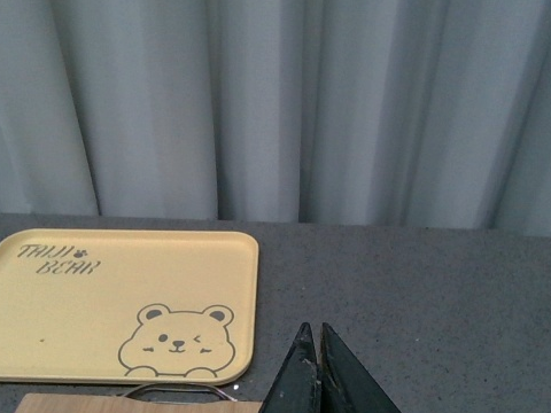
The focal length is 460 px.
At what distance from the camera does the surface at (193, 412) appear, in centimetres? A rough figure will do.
Around 34 centimetres.
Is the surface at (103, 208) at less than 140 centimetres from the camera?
yes
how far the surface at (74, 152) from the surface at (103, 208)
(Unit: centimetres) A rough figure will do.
Looks like 9 centimetres.
